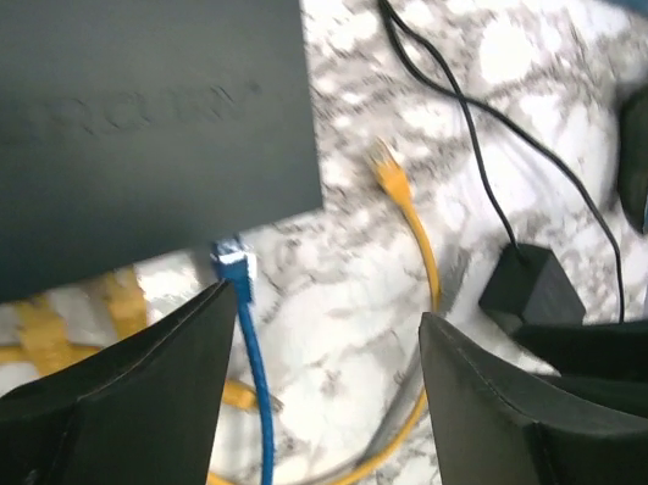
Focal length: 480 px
Q1. I want the one farther from the camera, the point at [26, 5] or the point at [585, 227].
A1. The point at [585, 227].

Q2. I want the one farther from the camera, the point at [352, 27] or the point at [416, 478].
A2. The point at [416, 478].

Q3. How much distance separates the camera from the point at [37, 297]? Answer in centimeters.
A3. 15.8 cm.

Q4. How far are the point at [37, 297] and the point at [26, 5] from each other? Answer in centimeters.
A4. 8.7 cm.

Q5. Could you work out the distance between the point at [352, 27] and the point at [65, 344]? Answer in centimeters.
A5. 18.8 cm.

Q6. In the actual world, the point at [15, 308] is how far from the point at [416, 478]? Answer in centimeters.
A6. 29.7 cm.

Q7. From this vantage point, how far off is the point at [65, 344]? Answer in centimeters.
A7. 16.4 cm.

